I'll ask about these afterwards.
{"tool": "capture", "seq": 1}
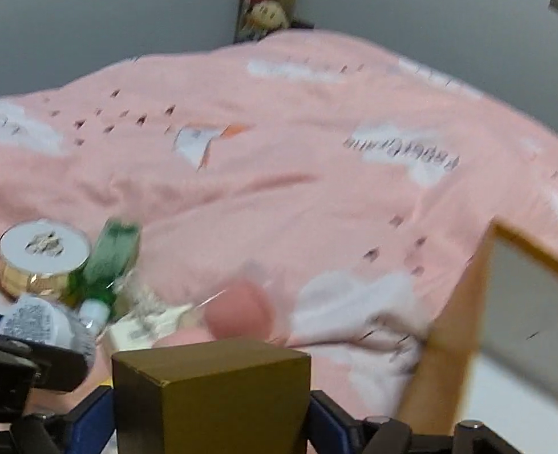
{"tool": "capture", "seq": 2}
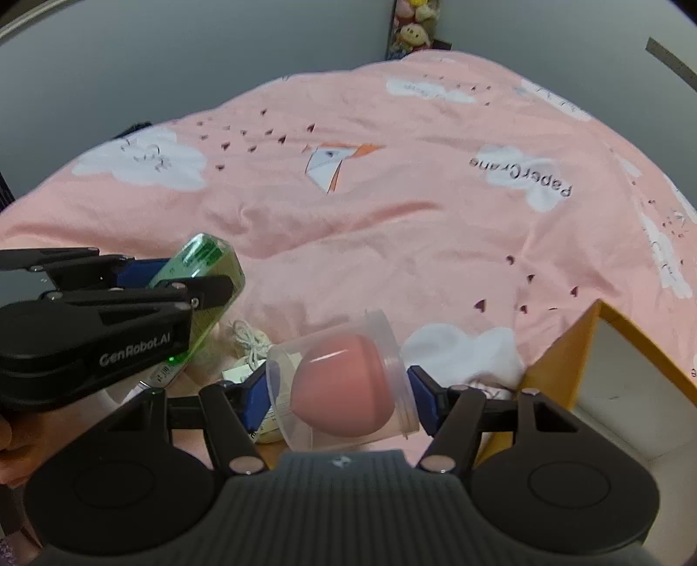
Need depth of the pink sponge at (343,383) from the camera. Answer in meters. 0.115 meters
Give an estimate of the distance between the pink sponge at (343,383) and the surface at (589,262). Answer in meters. 0.395 meters
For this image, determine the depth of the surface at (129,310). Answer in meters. 0.093 meters
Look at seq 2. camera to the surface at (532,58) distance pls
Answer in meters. 1.222 meters
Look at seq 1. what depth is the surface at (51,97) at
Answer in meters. 0.549 meters
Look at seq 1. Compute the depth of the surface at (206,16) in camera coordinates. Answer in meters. 1.879 meters
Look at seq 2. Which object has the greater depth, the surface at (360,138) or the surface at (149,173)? The surface at (360,138)
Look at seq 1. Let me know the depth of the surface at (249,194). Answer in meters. 0.428 meters
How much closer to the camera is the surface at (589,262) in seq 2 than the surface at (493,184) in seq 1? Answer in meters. 0.209 meters
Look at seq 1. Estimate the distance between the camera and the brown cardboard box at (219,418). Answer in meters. 0.106 meters
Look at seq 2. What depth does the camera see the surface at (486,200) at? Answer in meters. 0.399 meters
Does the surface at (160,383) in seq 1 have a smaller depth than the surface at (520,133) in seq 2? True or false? True
